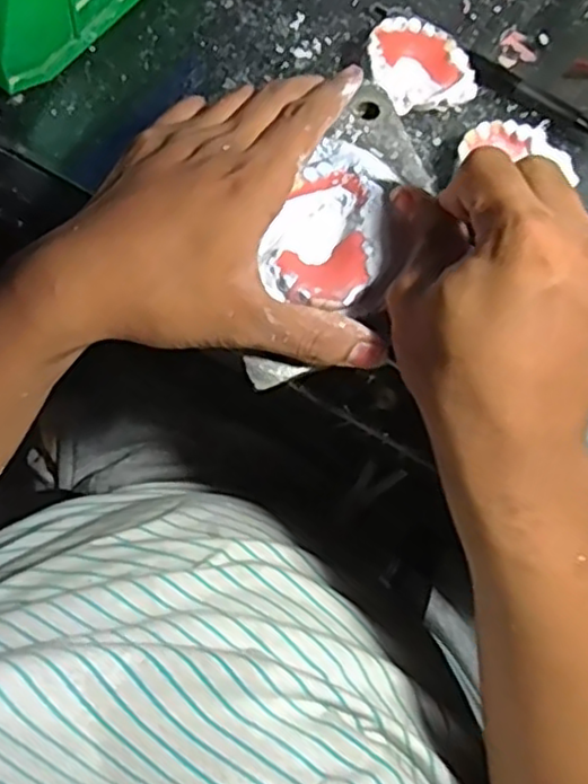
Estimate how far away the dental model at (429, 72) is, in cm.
41.3
